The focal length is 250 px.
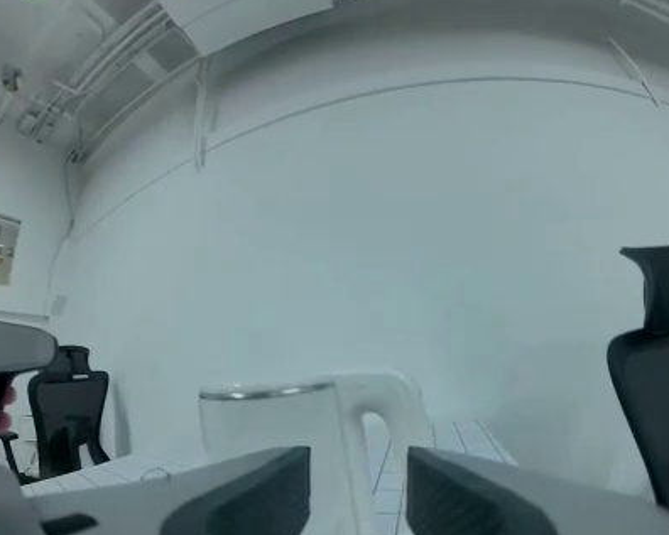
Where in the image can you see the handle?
(404,405)

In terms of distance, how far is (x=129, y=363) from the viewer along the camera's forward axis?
106.0 cm

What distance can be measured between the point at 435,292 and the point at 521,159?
0.609 metres

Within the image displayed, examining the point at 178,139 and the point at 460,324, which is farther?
the point at 178,139

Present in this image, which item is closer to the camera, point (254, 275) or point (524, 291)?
point (524, 291)

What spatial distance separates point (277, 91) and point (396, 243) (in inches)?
40.10

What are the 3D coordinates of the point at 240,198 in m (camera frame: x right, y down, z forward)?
(-0.390, -0.296, 1.062)

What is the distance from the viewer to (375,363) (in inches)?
28.77

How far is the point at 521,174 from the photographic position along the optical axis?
767 millimetres

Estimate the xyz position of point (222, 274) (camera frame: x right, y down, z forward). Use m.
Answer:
(-0.447, 0.016, 0.991)

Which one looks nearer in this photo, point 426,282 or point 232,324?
point 426,282

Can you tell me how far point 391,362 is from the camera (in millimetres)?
719

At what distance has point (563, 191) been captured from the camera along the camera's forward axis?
0.708 metres

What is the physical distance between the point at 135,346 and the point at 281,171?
1.069 metres

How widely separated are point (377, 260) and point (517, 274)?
17.88 inches

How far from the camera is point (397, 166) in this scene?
0.898 metres

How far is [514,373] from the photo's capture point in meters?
0.612

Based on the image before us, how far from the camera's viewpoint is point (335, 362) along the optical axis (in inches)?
30.24
